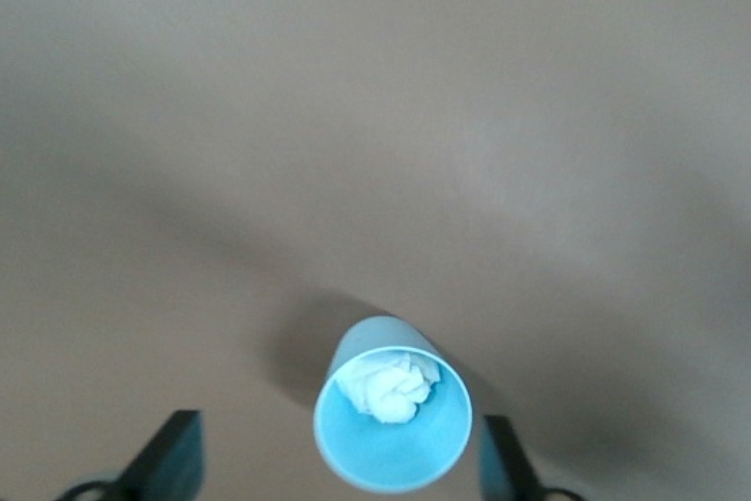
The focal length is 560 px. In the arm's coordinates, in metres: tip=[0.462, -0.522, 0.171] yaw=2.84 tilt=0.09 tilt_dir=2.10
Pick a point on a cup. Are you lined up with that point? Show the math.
Cup: at (382, 458)
Spot straight below the gripper: (339, 303)
Error right in the image ≈ 0.021 m
Error up in the image ≈ -0.074 m
Image right, in the arm's axes = (cos(yaw), sin(yaw)) = (cos(2.84), sin(2.84)) = (-0.955, 0.297)
Image up, in the arm's axes = (-sin(yaw), cos(yaw)) = (-0.297, -0.955)
Move = error right × image right + error up × image up = 0.021 × (-0.955, 0.297) + (-0.074) × (-0.297, -0.955) = (0.002, 0.077) m
Target = tip + move = (0.462, -0.522) + (0.002, 0.077) = (0.464, -0.445) m
Distance to move = √(0.002² + 0.077²) = 0.077 m
Lined up (within 0.02 m)? 0.077 ≥ 0.02, so no
